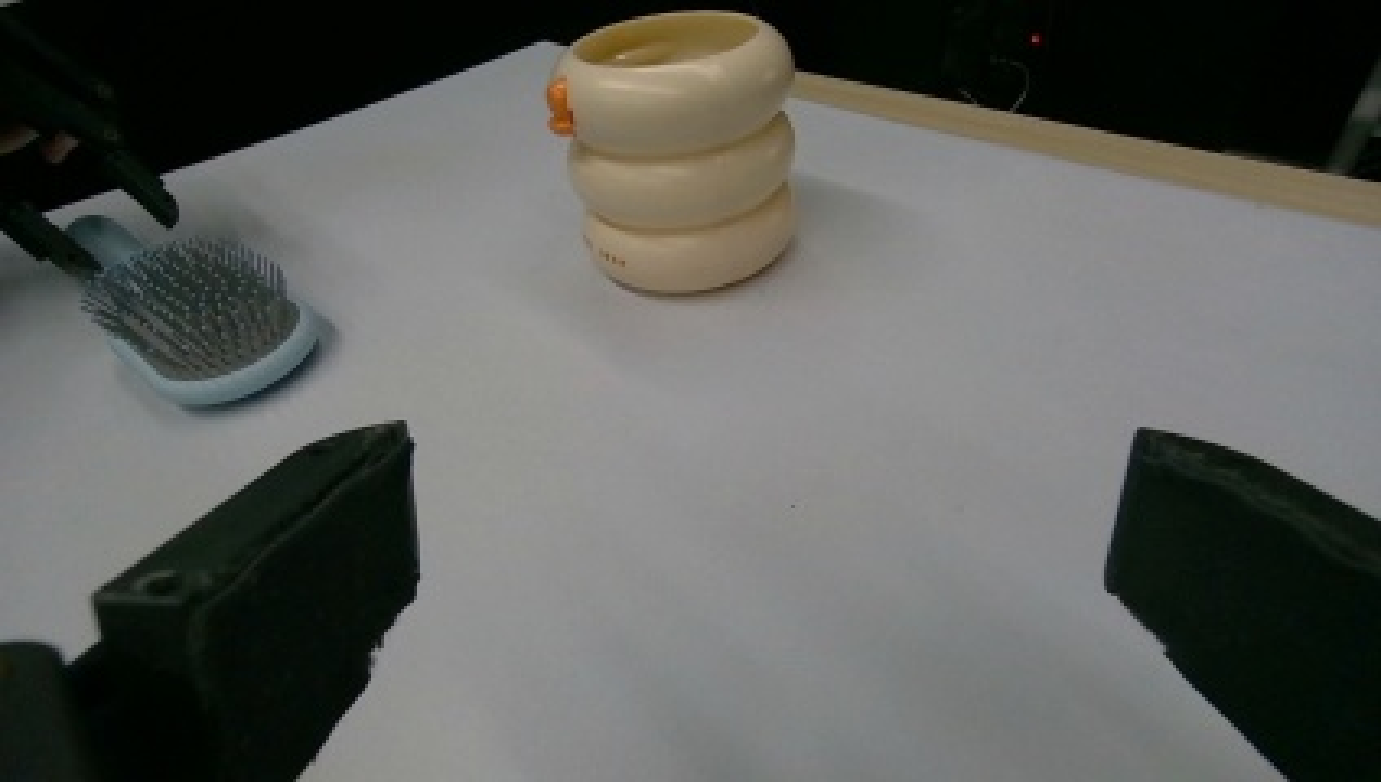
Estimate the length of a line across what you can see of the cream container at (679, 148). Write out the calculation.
Real size ≈ 9.4 cm
Edges: (571, 153), (793, 153)
Size in pixels = 793 − 571 = 222 px
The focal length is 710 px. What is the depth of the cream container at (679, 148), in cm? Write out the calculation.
Distance from the camera = focal length × real size ÷ size in pixels = 710 × 9.4 ÷ 222 = 30.1 cm
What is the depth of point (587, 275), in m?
0.350
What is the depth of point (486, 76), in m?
0.623
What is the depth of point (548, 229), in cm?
39.0
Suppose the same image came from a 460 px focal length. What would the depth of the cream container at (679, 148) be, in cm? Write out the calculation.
Distance from the camera = focal length × real size ÷ size in pixels = 460 × 9.4 ÷ 222 = 19.5 cm
